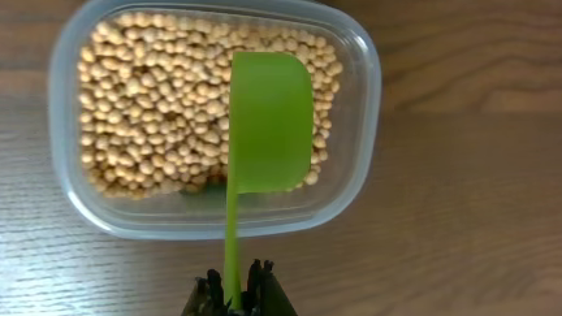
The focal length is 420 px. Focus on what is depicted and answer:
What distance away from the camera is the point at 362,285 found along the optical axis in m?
0.35

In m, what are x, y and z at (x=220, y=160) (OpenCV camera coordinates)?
(-0.034, 0.001, 0.233)

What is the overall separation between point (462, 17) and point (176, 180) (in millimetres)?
245

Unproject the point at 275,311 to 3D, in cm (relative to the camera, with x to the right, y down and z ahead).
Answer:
(-0.1, 2.6, 7.2)

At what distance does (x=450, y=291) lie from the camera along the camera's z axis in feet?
1.29

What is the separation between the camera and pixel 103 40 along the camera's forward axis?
0.17 metres

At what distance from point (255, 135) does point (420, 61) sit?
24.2 cm

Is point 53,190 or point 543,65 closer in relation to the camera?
point 53,190

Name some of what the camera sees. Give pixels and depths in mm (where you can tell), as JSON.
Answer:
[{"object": "clear tub", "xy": [358, 70]}, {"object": "beans", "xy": [152, 96], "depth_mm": 199}, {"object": "green scoop", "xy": [269, 122], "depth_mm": 116}]

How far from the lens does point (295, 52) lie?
0.744 feet

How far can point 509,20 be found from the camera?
0.35 meters

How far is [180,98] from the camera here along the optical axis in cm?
21.0

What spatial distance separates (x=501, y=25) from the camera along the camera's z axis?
345 mm

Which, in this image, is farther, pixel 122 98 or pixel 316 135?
pixel 316 135

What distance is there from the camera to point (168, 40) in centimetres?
19.4

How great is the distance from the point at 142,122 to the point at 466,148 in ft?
0.88

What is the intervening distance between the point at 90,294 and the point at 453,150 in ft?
0.96

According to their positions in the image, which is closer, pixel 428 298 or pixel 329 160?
pixel 329 160
